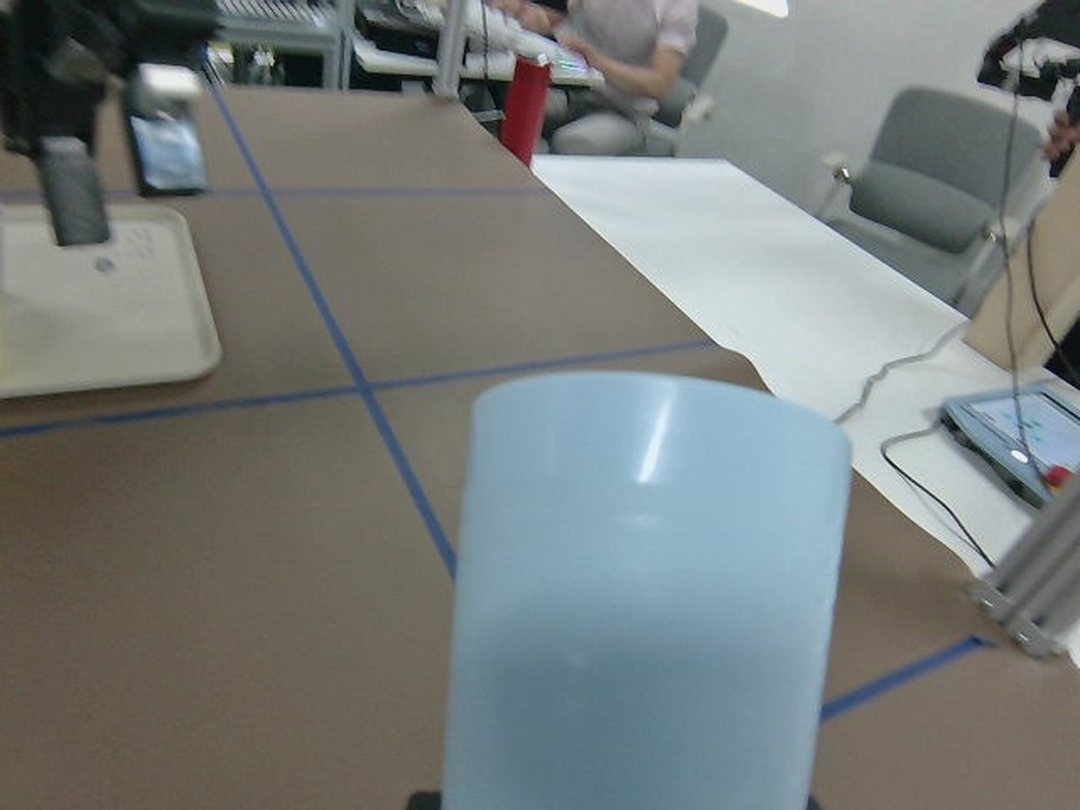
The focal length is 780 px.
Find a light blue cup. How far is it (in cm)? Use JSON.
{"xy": [653, 518], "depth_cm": 11.4}
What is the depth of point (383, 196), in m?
1.007
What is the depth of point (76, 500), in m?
0.520
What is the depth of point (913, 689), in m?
0.533
